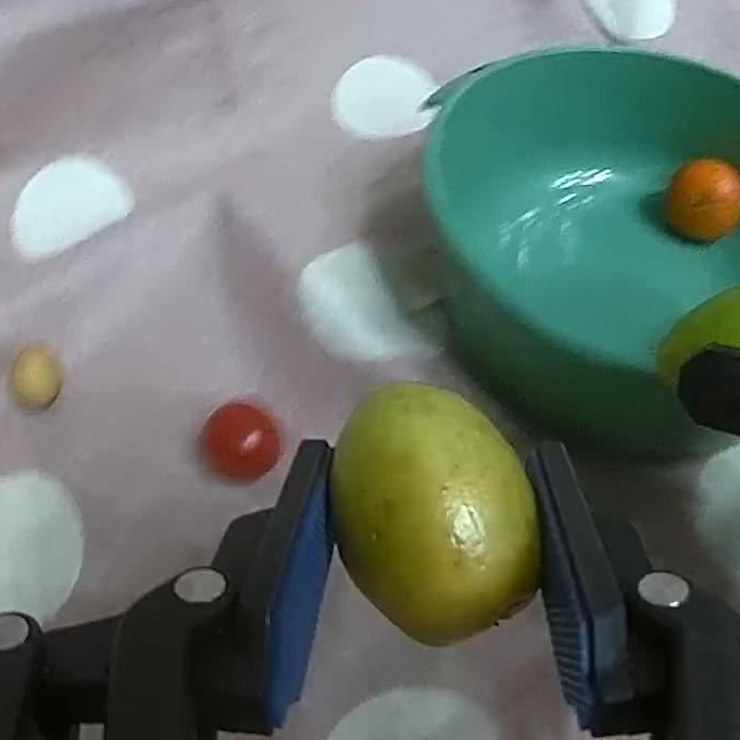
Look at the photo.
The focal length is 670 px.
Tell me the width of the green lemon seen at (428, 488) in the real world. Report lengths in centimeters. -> 3.2 cm
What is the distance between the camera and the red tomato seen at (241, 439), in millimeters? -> 238 mm
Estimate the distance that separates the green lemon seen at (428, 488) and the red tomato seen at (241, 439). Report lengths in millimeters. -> 161 mm
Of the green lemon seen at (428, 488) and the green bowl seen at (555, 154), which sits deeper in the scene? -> the green bowl
